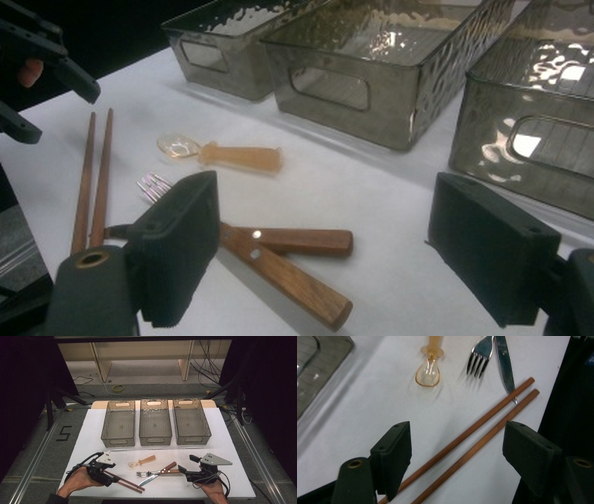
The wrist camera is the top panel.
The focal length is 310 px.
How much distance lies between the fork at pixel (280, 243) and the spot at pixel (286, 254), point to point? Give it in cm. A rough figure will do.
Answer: roughly 1cm
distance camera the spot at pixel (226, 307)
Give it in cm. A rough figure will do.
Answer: It's roughly 18cm from the lens.
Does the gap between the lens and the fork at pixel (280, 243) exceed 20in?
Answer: no
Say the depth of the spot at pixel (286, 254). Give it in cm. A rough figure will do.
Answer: Roughly 20cm from the viewpoint.
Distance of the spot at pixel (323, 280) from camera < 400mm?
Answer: yes
